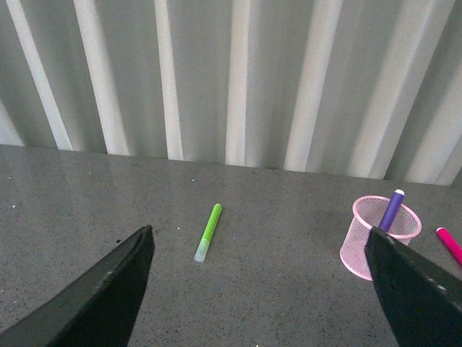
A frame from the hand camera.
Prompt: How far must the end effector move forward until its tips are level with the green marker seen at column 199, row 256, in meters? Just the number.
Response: 0.244

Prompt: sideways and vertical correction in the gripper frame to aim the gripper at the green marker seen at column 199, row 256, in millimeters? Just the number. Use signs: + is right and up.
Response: -56, -256

